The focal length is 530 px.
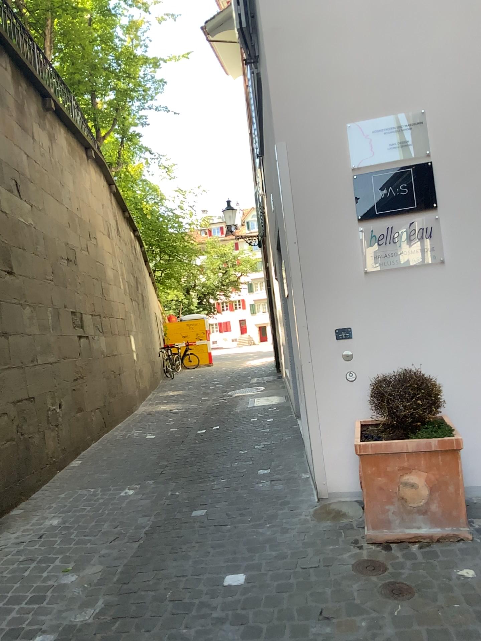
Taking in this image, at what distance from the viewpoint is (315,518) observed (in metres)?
3.32

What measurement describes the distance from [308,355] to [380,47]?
213 cm

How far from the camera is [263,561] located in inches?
112

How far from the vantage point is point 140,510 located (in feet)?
12.8

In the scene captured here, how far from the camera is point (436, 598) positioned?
7.58 ft

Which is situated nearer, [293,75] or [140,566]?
[140,566]

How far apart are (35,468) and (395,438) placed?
130 inches

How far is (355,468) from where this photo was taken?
11.5 ft

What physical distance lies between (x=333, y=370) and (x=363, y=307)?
469mm

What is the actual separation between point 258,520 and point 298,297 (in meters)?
1.51

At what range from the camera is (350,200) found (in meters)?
3.58

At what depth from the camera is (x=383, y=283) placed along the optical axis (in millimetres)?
3535

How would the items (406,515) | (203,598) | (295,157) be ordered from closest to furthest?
(203,598)
(406,515)
(295,157)

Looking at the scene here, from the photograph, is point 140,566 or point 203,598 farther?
point 140,566

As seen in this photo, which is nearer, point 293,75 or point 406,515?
point 406,515

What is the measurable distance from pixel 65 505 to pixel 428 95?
4.04 metres

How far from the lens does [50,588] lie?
2.89m

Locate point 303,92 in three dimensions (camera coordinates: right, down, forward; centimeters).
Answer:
(43, -156, 366)

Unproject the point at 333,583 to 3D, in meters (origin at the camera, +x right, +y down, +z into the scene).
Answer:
(0.44, 1.27, 2.54)

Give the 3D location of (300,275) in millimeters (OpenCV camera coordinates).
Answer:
(408, -298, 3654)

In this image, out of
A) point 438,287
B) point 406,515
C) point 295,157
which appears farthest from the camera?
point 295,157

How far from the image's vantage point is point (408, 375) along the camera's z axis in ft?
9.96

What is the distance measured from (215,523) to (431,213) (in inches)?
97.0
